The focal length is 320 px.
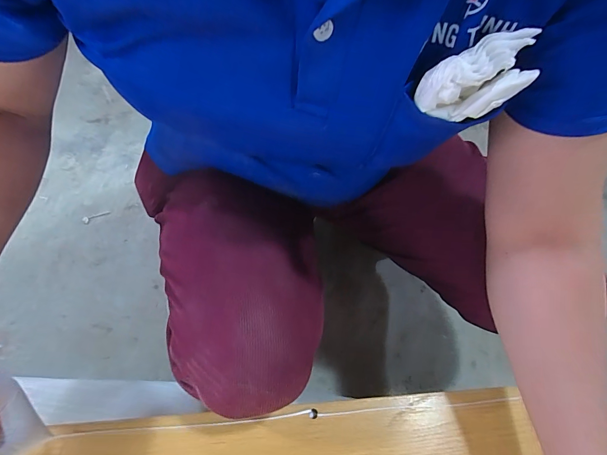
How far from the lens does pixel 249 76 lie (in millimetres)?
204

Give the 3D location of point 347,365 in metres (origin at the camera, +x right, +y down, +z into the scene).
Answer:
(0.076, 0.237, 0.554)

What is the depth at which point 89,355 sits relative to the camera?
0.548 metres

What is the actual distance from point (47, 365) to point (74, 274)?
169mm

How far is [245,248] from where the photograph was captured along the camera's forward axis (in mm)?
305

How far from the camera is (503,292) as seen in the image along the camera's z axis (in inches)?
11.69

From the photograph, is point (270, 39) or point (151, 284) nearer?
point (270, 39)

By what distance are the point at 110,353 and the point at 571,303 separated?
0.642 metres

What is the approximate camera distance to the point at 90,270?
631 mm

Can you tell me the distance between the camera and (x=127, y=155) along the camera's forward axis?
76.9 centimetres

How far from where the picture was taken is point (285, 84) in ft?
0.672

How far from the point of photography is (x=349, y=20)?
172 millimetres

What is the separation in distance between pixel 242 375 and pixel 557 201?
0.909ft

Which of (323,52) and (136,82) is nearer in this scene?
(323,52)

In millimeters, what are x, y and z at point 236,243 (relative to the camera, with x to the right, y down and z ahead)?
(-64, 15, 308)

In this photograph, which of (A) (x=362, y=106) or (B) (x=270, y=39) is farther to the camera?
(A) (x=362, y=106)

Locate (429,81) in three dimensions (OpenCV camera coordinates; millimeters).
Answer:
(70, -81, 180)

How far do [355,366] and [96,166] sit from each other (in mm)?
709

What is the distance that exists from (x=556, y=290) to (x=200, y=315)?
293 millimetres

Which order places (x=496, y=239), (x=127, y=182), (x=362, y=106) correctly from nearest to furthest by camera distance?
(x=362, y=106), (x=496, y=239), (x=127, y=182)

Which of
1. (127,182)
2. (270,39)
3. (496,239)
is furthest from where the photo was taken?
(127,182)

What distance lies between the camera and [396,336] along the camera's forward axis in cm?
60.0

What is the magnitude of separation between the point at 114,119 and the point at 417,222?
2.635ft
